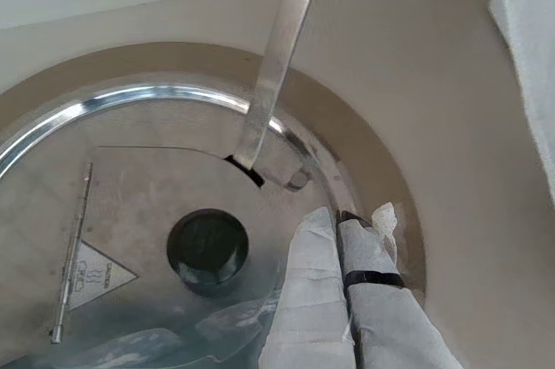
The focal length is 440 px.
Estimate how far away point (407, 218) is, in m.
0.269
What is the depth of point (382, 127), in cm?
29.3
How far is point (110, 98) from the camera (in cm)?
27.2
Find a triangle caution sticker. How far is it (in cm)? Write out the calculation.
Location: (101, 274)
Edge pixels: (79, 306), (109, 258)
Size in the image = √((109 − 79)² + (306 − 258)²) = 57 px
Actual size ≈ 3.0 cm
Depth = focal length × actual size / size in the image = 440 × 3.0 / 57 = 23.2 cm
